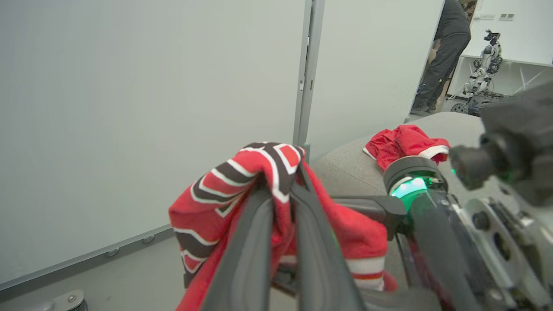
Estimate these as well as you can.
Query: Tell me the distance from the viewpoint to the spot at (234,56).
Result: Looks like 22.6 in.
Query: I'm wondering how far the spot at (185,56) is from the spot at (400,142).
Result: Approximately 21.5 in.
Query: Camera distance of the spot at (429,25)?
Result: About 44.4 in.
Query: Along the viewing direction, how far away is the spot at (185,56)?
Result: Depth: 19.6 in.
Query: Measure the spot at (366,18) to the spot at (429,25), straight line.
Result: About 23.3 in, straight-line.
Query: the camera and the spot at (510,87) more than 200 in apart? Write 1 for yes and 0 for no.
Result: 0
